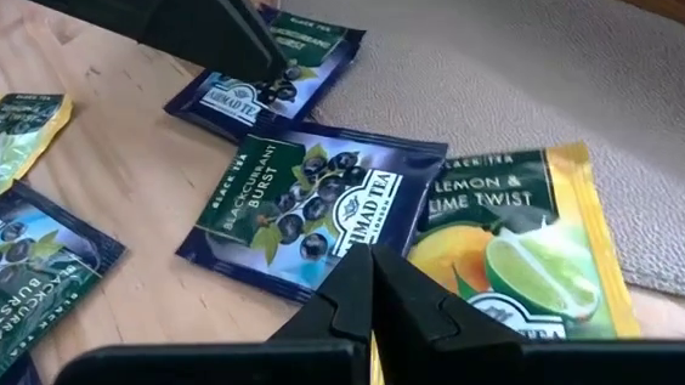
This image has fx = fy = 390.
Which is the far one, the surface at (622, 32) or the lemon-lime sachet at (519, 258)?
the surface at (622, 32)
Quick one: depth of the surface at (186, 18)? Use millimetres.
about 122 millimetres
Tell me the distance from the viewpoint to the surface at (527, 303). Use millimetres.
about 104 millimetres
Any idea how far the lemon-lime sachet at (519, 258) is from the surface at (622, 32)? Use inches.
about 4.3 inches
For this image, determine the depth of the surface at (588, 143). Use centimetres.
about 12.8 centimetres
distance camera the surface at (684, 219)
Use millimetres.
about 108 millimetres
